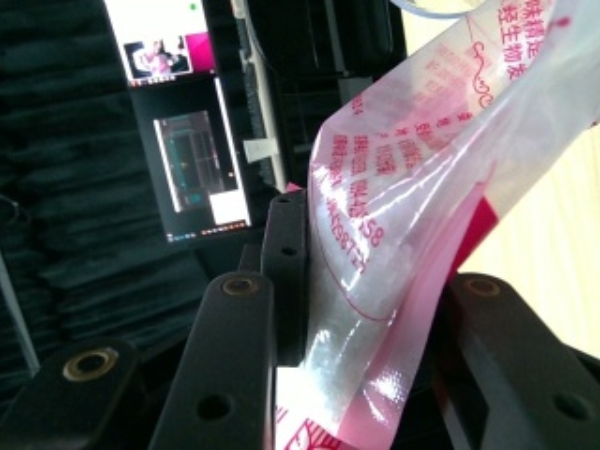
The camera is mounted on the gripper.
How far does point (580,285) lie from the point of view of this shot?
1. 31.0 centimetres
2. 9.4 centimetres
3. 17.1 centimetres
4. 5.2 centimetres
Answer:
1.
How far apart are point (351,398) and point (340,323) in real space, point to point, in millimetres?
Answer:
15 millimetres.
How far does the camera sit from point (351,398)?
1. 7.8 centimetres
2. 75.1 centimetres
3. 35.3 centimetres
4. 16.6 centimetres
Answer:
1.
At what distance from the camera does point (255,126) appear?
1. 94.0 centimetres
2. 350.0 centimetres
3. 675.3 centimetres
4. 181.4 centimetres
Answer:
4.
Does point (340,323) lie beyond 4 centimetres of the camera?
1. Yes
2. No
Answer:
1.
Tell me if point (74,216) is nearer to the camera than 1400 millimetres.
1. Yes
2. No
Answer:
2.
